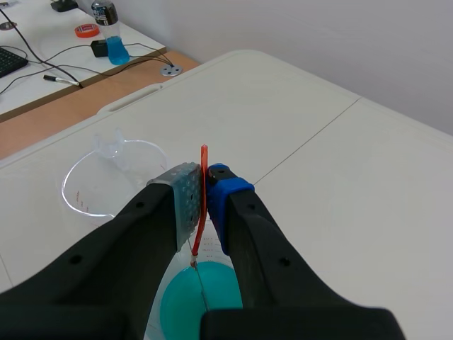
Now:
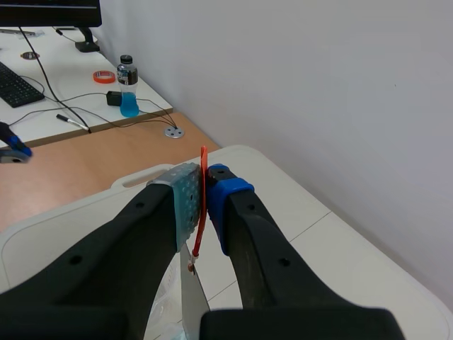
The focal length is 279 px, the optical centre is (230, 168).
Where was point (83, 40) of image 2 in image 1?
[58, 0]
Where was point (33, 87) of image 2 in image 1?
[15, 54]
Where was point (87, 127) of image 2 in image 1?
[77, 82]
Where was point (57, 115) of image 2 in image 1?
[44, 76]
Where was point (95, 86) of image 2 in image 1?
[78, 40]
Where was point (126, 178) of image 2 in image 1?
[112, 104]
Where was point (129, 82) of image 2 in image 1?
[109, 21]
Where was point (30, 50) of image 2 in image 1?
[6, 20]
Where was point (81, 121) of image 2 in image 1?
[70, 77]
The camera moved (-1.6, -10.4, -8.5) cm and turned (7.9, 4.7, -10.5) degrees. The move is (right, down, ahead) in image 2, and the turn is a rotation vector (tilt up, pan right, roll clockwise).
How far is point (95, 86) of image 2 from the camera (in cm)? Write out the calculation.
Match in image 1: (78, 40)
Lens distortion: small
With the camera's turn undone = (78, 40) rotated by (-7.9, -4.7, 10.5) degrees = (80, 53)
Parallax in y = 53 − 86 = -33 px
Pixels from centre = 53 − 168 = -115 px
Depth = (focal length × move down − pixels from centre × move ahead) ÷ parallax = (279 × (-10.4) − (-115) × (-8.5)) ÷ (-33) = (-2901.6 − 977.5) ÷ (-33) = -3879.1 ÷ (-33) = 117.5 cm
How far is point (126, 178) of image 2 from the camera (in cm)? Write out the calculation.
Match in image 1: (112, 104)
Lens distortion: small
With the camera's turn undone = (112, 104) rotated by (-7.9, -4.7, 10.5) degrees = (98, 119)
Parallax in y = 119 − 178 = -59 px
Pixels from centre = 119 − 168 = -49 px
Depth = (focal length × move down − pixels from centre × move ahead) ÷ parallax = (279 × (-10.4) − (-49) × (-8.5)) ÷ (-59) = (-2901.6 − 416.5) ÷ (-59) = -3318.1 ÷ (-59) = 56.2 cm
